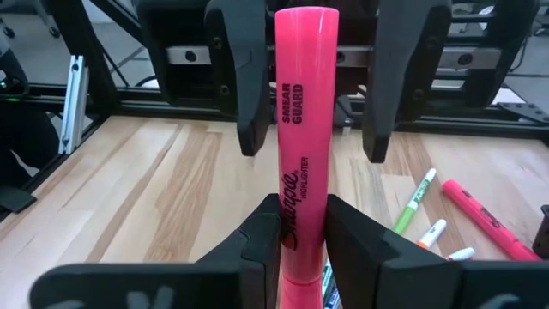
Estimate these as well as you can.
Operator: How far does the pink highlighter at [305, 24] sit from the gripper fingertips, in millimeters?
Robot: 64mm
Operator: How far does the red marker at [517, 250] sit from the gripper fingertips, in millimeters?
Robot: 297mm
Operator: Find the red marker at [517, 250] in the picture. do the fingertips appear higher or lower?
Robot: higher
